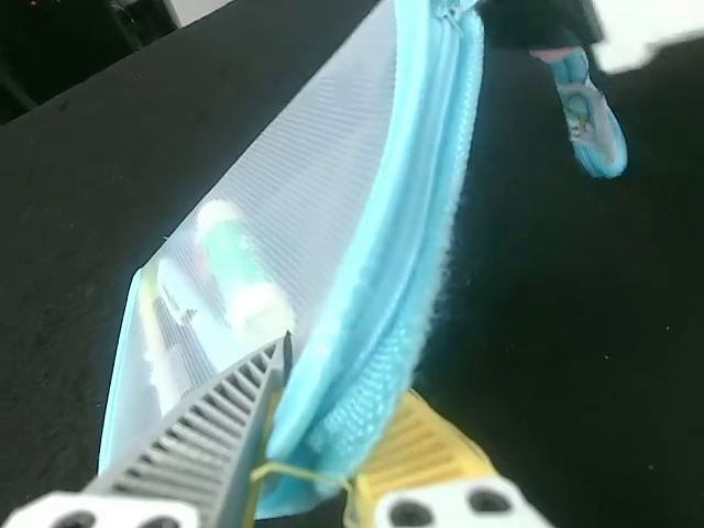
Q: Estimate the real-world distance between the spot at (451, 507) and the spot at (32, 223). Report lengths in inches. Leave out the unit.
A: 13.8
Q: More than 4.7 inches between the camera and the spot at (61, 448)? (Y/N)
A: Y
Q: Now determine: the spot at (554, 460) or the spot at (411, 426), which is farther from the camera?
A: spot at (554, 460)
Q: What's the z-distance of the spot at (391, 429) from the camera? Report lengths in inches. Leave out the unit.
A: 3.7
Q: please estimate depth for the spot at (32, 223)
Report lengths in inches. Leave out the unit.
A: 13.2
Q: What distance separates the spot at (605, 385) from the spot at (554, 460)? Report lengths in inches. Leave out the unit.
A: 1.5
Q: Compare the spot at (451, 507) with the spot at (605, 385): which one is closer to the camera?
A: spot at (451, 507)
